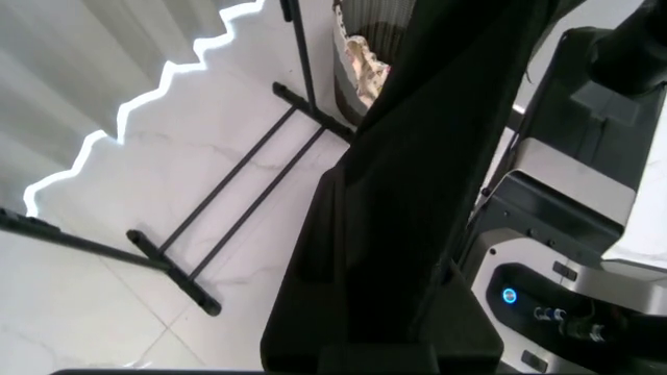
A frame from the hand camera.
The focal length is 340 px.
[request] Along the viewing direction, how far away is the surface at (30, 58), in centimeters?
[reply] 98.9 centimeters.
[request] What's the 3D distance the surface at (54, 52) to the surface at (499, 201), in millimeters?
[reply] approx 1303 millimeters
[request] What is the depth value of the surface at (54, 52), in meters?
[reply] Its depth is about 1.036 meters.
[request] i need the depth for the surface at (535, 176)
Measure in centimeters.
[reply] The surface at (535, 176) sits about 40.6 centimeters away.
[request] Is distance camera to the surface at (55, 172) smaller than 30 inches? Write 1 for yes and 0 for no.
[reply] 0
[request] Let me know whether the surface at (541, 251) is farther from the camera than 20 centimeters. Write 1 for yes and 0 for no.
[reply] 1
